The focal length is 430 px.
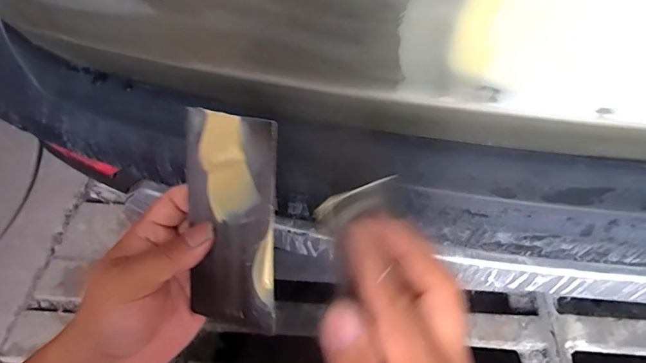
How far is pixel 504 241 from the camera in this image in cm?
37.2

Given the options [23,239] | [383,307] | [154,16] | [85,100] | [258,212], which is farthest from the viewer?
[23,239]

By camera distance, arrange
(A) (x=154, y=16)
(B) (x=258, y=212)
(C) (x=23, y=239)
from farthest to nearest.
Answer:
1. (C) (x=23, y=239)
2. (A) (x=154, y=16)
3. (B) (x=258, y=212)

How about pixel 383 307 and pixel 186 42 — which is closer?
pixel 383 307

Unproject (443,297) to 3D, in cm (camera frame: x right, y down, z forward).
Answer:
(5.8, 5.6, 20.5)

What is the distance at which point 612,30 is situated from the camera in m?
0.257

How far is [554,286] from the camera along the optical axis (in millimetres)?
426

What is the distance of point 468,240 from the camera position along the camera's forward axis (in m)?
0.380

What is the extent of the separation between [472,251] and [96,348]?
32.5cm

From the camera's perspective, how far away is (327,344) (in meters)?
0.201

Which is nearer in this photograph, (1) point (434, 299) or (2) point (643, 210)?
(1) point (434, 299)

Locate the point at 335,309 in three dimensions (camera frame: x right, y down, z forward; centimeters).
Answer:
(0.6, 6.1, 20.4)

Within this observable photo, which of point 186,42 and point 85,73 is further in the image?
point 85,73

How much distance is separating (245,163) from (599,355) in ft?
3.240

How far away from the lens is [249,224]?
0.852 ft

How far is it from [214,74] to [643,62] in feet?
0.975

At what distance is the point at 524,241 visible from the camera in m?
0.367

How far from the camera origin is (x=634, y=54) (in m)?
0.266

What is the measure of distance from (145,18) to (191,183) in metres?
0.130

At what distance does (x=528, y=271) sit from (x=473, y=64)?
9.10 inches

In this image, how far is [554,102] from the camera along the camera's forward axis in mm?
297

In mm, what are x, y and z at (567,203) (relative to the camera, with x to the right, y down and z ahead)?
(192, 17, 337)

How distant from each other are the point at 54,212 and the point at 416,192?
1.024 m
